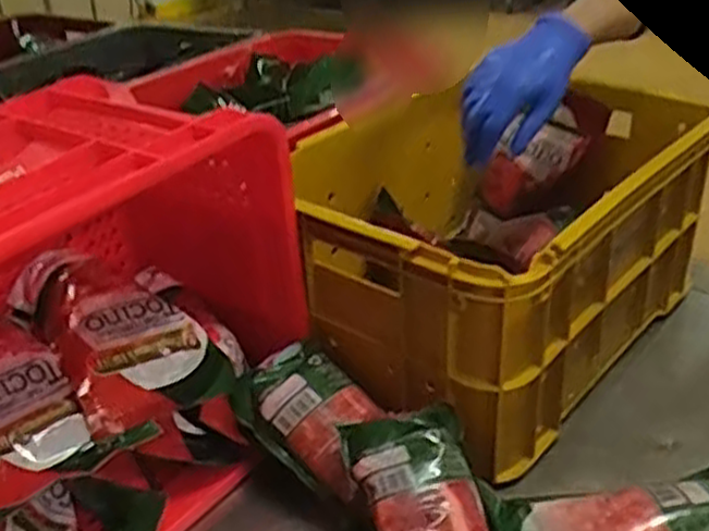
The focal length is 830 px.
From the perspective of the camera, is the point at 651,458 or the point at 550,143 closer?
the point at 651,458

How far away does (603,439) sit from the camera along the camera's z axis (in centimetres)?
86.3

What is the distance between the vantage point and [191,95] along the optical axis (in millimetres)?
1282

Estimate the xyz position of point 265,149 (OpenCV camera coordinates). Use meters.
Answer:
(-0.080, -0.104, 0.741)

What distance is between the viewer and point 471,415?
770 millimetres

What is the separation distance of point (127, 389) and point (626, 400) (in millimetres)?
523

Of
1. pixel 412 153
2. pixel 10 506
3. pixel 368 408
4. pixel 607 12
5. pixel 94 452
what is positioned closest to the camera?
pixel 10 506

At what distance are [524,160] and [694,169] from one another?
0.804 ft

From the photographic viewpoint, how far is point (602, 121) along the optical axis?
1.100 metres

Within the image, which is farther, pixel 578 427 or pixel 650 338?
pixel 650 338

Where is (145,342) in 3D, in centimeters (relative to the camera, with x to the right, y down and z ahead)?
(-19.1, 7.0, 75.2)

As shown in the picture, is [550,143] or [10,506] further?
[550,143]

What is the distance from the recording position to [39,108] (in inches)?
33.73

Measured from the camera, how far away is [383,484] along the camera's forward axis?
687 millimetres

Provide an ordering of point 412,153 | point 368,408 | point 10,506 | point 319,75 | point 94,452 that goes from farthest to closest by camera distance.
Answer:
point 319,75 > point 412,153 > point 368,408 > point 94,452 > point 10,506

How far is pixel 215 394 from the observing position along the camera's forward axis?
0.778m

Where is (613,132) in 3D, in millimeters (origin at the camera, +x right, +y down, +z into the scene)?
(345, -177, 1104)

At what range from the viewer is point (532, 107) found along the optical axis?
85.9 cm

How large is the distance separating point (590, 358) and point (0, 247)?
1.964ft

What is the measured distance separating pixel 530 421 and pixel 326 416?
0.644 ft

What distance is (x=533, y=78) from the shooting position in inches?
33.63

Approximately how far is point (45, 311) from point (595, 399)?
0.578 metres

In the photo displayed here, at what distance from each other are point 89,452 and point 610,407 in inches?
21.13
